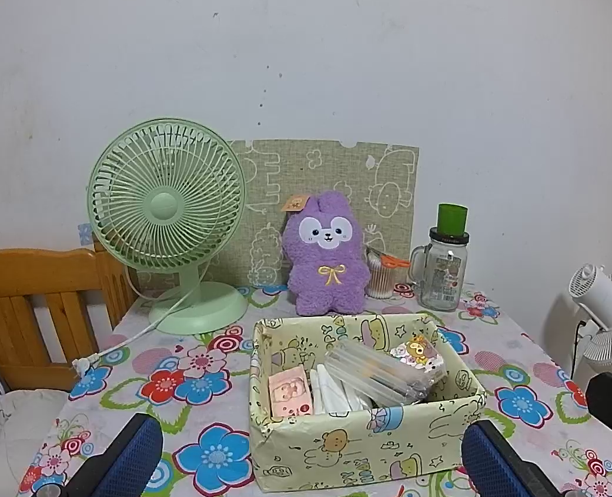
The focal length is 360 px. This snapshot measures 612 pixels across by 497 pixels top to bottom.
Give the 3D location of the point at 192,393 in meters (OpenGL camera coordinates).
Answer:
(-0.140, -0.171, -0.398)

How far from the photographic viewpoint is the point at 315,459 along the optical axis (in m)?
0.241

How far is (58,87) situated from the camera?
1.825ft

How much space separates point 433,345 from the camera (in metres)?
0.354

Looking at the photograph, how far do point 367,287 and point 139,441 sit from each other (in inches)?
23.89

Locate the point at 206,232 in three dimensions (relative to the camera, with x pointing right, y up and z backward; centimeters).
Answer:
(-13.2, 2.4, -47.1)

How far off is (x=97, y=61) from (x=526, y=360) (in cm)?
92.1

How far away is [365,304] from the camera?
632 millimetres

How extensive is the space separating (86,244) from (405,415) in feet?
2.249

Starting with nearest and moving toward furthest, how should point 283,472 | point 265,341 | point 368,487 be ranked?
1. point 283,472
2. point 368,487
3. point 265,341

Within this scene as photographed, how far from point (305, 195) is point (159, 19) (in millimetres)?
459

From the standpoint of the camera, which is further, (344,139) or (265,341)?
(344,139)

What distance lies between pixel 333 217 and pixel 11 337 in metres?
0.818

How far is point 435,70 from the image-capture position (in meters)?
0.624

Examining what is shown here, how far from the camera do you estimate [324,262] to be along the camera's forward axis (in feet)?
1.931

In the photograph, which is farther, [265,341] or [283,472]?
[265,341]

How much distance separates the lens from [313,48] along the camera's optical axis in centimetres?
60.0

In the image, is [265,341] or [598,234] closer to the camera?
[265,341]

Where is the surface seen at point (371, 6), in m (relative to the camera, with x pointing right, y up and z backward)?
(0.121, 0.476, -0.579)

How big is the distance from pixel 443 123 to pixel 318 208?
310 mm

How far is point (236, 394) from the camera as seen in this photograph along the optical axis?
1.306ft

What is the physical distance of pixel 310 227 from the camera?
61.3 cm

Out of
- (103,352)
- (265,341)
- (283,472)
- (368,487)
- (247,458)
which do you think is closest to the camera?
(283,472)
